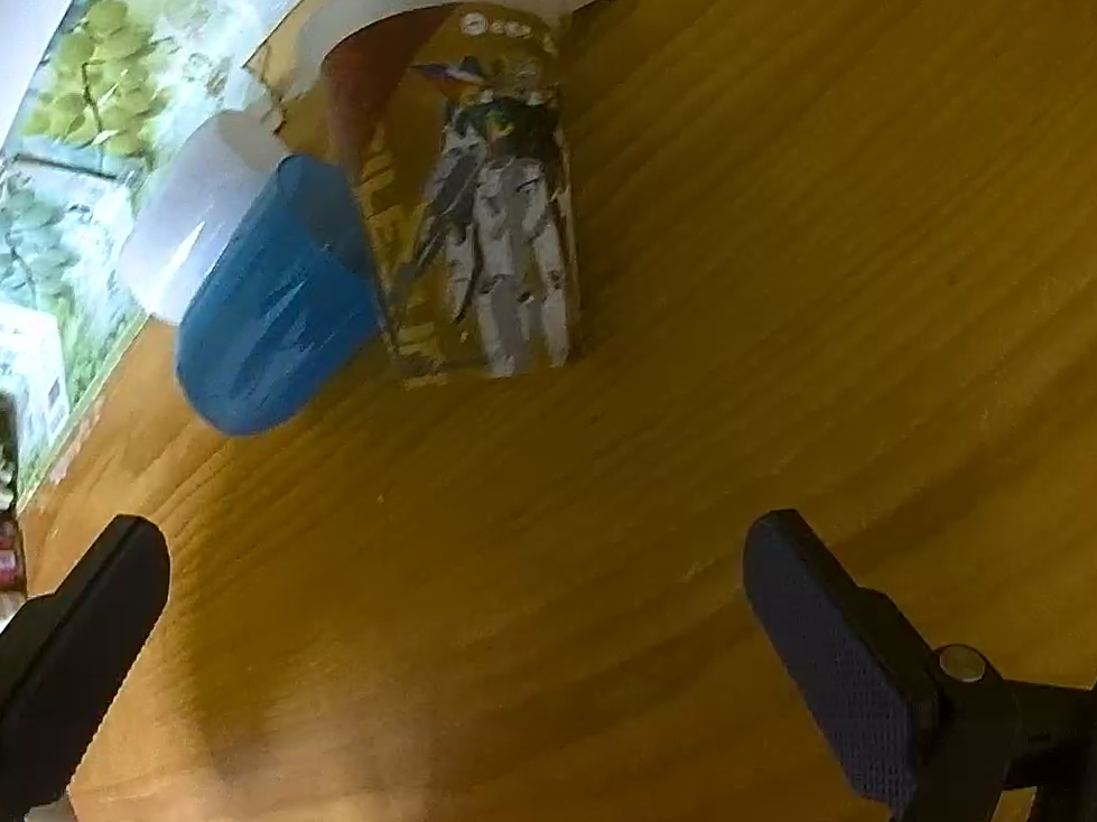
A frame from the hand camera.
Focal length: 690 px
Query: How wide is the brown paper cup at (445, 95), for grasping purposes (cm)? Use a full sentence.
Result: In reality, the brown paper cup at (445, 95) is 6.0 cm wide.
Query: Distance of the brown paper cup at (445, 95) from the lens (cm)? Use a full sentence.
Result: Relative to the camera, the brown paper cup at (445, 95) sits at a depth of 17.7 cm.
